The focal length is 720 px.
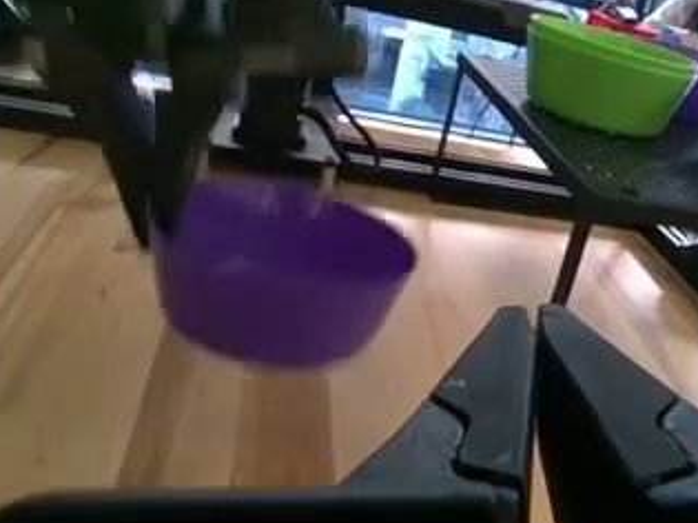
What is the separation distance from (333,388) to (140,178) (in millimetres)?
150

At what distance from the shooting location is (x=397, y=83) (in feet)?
9.883

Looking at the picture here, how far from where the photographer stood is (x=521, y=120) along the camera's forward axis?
43.6 centimetres

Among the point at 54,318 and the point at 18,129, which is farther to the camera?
the point at 18,129

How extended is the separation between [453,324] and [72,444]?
0.232m

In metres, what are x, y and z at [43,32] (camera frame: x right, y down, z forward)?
(-0.115, -0.088, 0.290)

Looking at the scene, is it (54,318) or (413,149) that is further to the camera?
(413,149)

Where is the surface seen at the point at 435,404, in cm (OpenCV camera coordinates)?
(0.9, 1.4, 7.3)

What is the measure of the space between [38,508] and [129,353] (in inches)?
14.51

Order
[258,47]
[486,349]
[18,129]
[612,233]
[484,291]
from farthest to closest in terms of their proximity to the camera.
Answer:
[612,233]
[18,129]
[484,291]
[258,47]
[486,349]

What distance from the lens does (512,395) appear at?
73 mm

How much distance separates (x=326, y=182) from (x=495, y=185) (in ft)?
0.530

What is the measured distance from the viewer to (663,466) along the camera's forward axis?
58 millimetres

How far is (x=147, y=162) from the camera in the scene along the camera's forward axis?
12.31 inches

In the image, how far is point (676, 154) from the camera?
1.412ft

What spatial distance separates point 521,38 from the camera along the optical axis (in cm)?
112.9

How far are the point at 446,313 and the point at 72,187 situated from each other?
28.5cm

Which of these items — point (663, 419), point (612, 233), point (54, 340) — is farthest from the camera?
point (612, 233)

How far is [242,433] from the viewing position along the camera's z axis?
0.353m

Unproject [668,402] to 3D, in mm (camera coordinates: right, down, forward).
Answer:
(32, 14, 69)

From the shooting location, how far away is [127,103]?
0.309m

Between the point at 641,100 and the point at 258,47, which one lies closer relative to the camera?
the point at 258,47

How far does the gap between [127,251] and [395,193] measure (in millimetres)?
256
